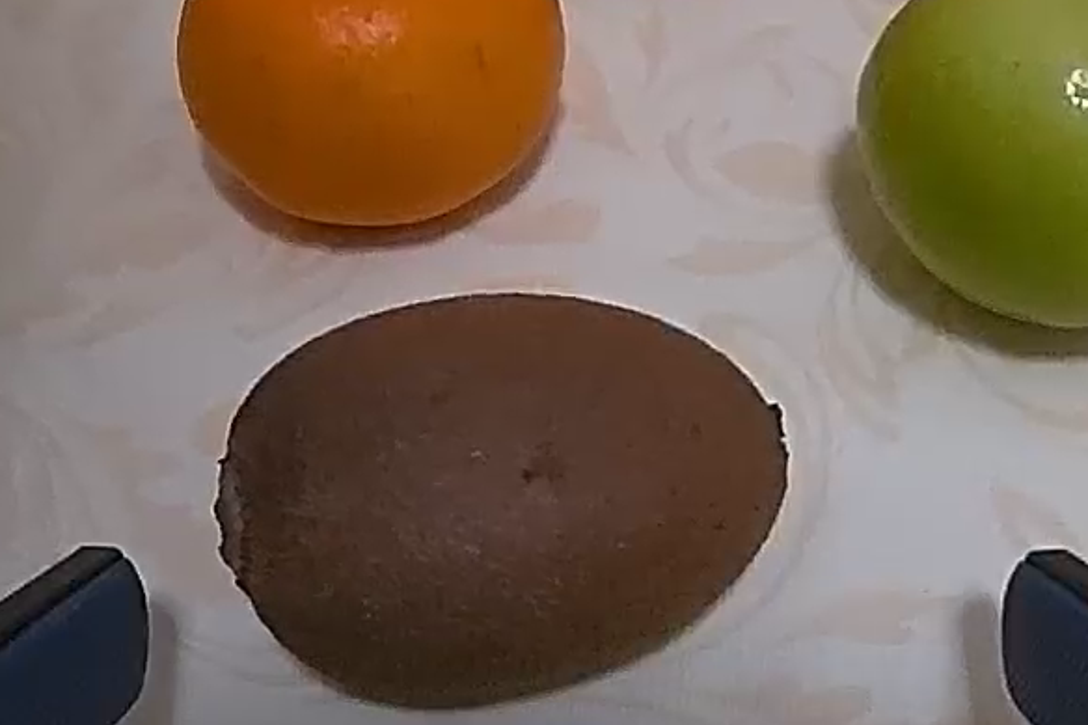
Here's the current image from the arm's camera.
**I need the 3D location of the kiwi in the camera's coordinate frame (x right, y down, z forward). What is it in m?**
(-0.008, 0.026, 0.144)

